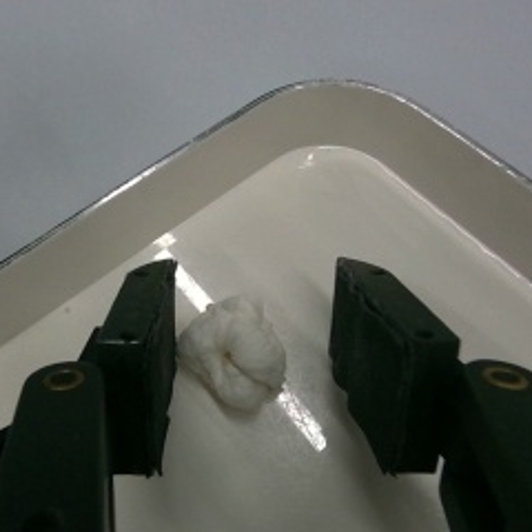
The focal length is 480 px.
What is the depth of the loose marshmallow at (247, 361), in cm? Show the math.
Real size ≈ 2.3 cm
Edge pixels: (198, 315), (279, 391)
Size in the image = √((279 - 198)² + (391 - 315)²) = 111 px
Distance = focal length × real size / size in the image = 480 × 2.3 / 111 = 9.9 cm
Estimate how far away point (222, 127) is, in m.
0.12
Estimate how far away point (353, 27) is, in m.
0.17
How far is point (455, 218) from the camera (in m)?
0.12
